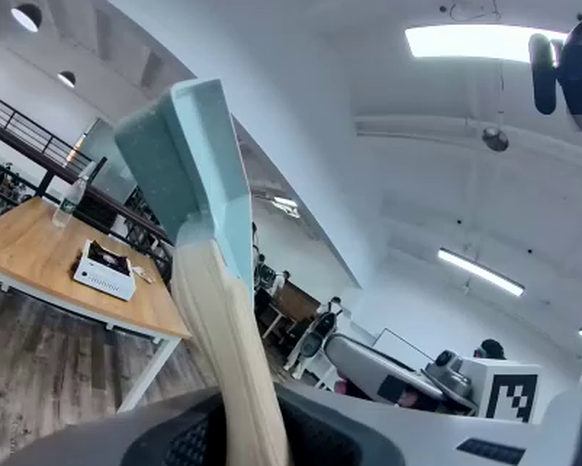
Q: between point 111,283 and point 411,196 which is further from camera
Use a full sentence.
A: Comparing point 111,283 with point 411,196, the object at greater depth is point 411,196.
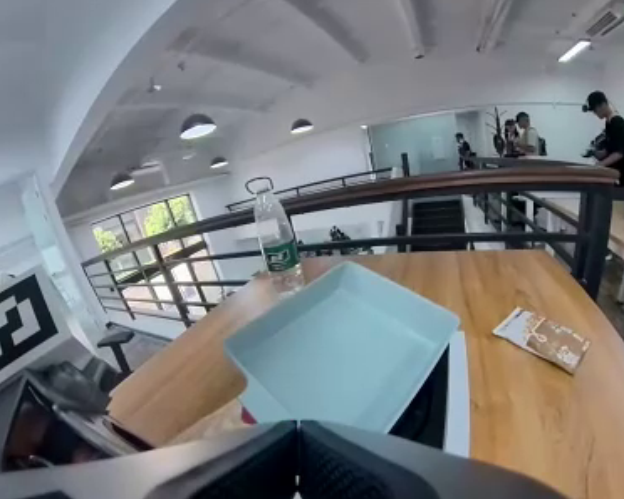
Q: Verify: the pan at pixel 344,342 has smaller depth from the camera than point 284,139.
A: yes
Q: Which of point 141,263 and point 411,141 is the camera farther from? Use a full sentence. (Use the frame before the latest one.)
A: Between point 141,263 and point 411,141, the one lying at greater depth is point 411,141.
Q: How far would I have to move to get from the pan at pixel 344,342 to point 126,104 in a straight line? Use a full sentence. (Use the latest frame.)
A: The distance separating the pan at pixel 344,342 and point 126,104 is roughly 16.8 ft.
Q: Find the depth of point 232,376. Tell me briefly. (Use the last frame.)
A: The picture puts point 232,376 at a depth of 1.4 ft.
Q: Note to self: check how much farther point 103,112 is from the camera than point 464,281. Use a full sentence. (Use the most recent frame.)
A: The camera's distance to point 103,112 is greater than its distance to point 464,281 by 3.4 ft.
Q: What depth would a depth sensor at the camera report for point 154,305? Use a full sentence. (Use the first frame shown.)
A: Relative to the camera, point 154,305 sits at a depth of 3.0 ft.
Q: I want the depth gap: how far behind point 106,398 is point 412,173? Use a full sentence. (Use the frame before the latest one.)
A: The depth of point 412,173 minus the depth of point 106,398 comes out to 7.0 ft.
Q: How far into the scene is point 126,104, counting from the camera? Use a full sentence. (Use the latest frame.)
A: From where the picture was taken, point 126,104 is about 11.3 ft away.
